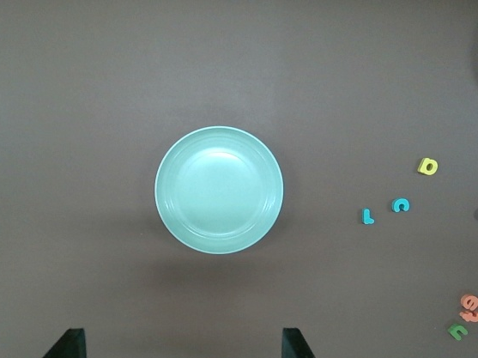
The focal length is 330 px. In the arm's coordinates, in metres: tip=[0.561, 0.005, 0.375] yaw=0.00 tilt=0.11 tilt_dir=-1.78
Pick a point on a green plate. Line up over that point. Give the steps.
Green plate: pixel (219, 184)
Going straight down, the gripper lands at: (205, 202)
Offset right in the picture ≈ 0.023 m
Offset up in the picture ≈ 0.028 m
Picture right, in the arm's axes = (cos(yaw), sin(yaw)) = (cos(0.00), sin(0.00)) = (1.000, 0.000)
Picture up, in the arm's axes = (-sin(yaw), cos(yaw)) = (0.000, 1.000)
Move = offset right × picture right + offset up × picture up = 0.023 × (1.000, 0.000) + 0.028 × (0.000, 1.000) = (0.023, 0.028) m
Target = tip + move = (0.561, 0.005) + (0.023, 0.028) = (0.584, 0.033) m
Length of the move = √(0.023² + 0.028²) = 0.036 m
Lined up already (within 0.02 m)? 0.036 ≥ 0.02, so no
